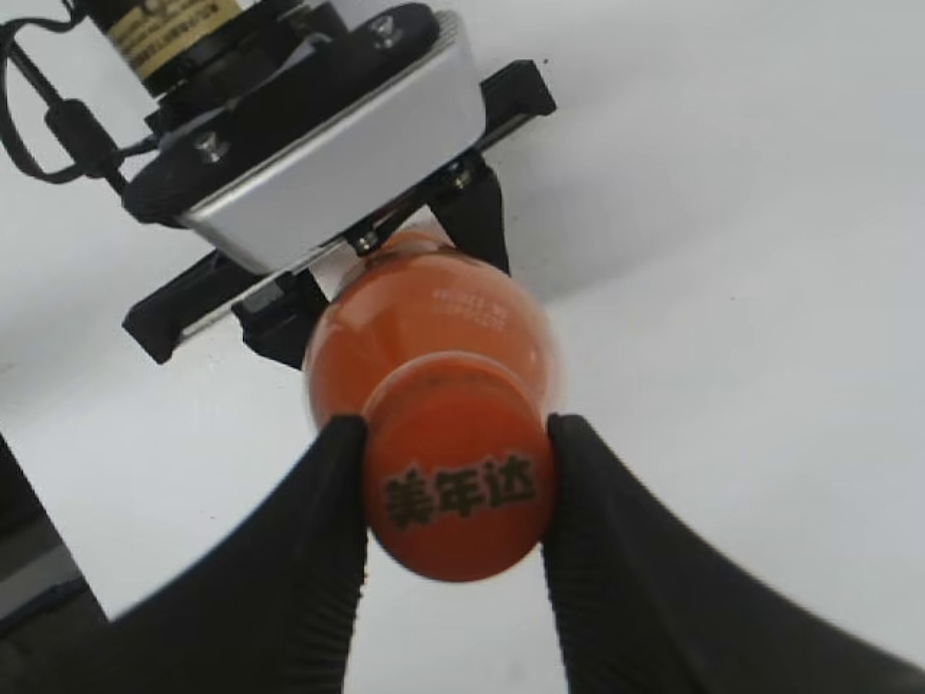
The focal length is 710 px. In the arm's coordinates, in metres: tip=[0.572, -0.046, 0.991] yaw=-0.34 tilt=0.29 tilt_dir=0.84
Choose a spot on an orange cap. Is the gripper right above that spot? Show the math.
Orange cap: pixel (458, 499)
Going straight down, the gripper lands at: (459, 468)
Gap right in the picture ≈ -0.002 m
Gap up in the picture ≈ 0.003 m
Picture right, in the arm's axes = (cos(yaw), sin(yaw)) = (cos(-0.34), sin(-0.34)) = (0.943, -0.333)
Picture up, in the arm's axes = (-sin(yaw), cos(yaw)) = (0.333, 0.943)
Move = gap right × picture right + gap up × picture up = -0.002 × (0.943, -0.333) + 0.003 × (0.333, 0.943) = (-0.001, 0.003) m
New position = tip + move = (0.572, -0.046) + (-0.001, 0.003) = (0.571, -0.043) m
Length of the move = √((-0.001)² + 0.003²) = 0.003 m
Lined up (within 0.02 m)? 0.003 < 0.02, so yes
